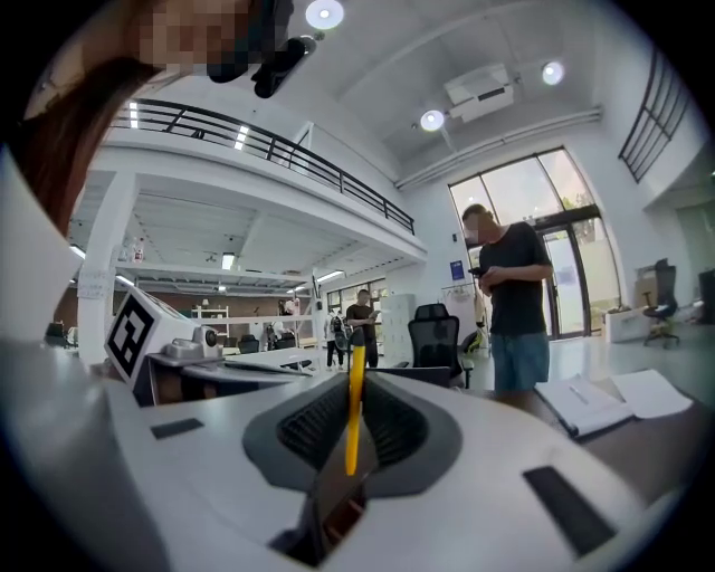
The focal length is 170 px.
<question>Work out how far the spot at (391, 360) is from the camera's viewpoint. Report lengths in m.</question>
<answer>4.11 m.</answer>
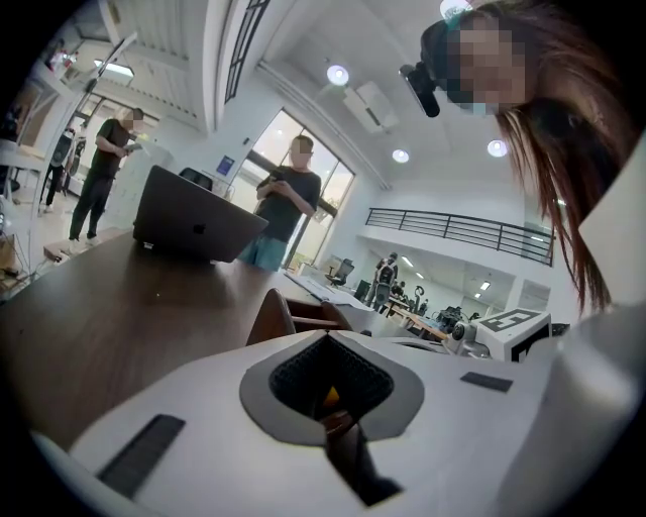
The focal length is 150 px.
<question>Work out how far the laptop near (193, 217) is from the camera's viewpoint. Report lengths in m.</question>
<answer>0.28 m.</answer>
